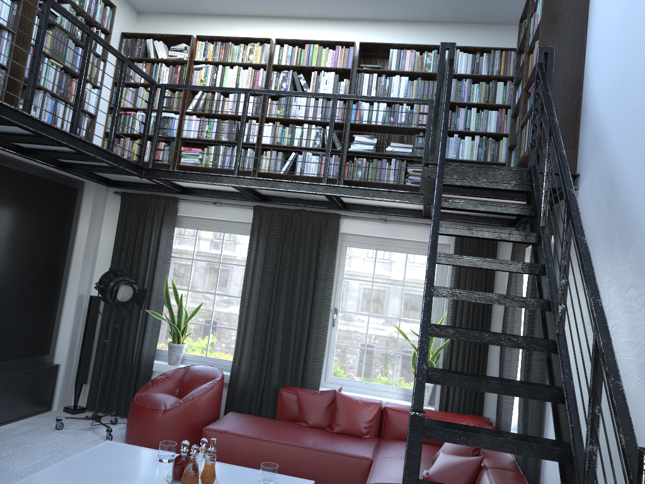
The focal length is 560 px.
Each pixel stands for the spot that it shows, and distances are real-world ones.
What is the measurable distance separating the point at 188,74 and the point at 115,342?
2.99 metres

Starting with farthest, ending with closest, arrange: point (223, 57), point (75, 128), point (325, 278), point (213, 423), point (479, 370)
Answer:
point (223, 57)
point (325, 278)
point (479, 370)
point (213, 423)
point (75, 128)

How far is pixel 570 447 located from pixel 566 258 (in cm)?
79

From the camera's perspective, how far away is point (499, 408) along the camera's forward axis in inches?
194

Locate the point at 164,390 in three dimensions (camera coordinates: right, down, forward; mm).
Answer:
(-1522, 1647, 5384)

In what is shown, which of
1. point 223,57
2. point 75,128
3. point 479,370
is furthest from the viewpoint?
point 223,57

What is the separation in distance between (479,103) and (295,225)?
2.19 meters

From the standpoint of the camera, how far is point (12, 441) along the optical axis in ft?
15.6

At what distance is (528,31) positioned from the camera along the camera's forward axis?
14.3 feet

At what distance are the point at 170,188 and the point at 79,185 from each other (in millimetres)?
1033

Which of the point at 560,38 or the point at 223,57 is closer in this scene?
the point at 560,38

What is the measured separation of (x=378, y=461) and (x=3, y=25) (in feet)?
14.4

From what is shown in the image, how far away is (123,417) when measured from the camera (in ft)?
19.3

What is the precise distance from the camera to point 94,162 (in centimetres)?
525

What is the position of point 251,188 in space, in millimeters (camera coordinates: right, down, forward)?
(-649, -286, 5068)

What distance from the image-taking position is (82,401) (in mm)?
6054

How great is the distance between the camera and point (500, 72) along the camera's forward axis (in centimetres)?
546

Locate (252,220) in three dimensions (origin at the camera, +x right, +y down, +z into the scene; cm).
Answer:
(-74, 1, 591)

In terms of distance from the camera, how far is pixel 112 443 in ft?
14.1

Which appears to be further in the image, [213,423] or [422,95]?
[422,95]

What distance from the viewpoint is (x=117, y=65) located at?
6227 millimetres

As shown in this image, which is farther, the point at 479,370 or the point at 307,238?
the point at 307,238

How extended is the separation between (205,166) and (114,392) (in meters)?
2.59
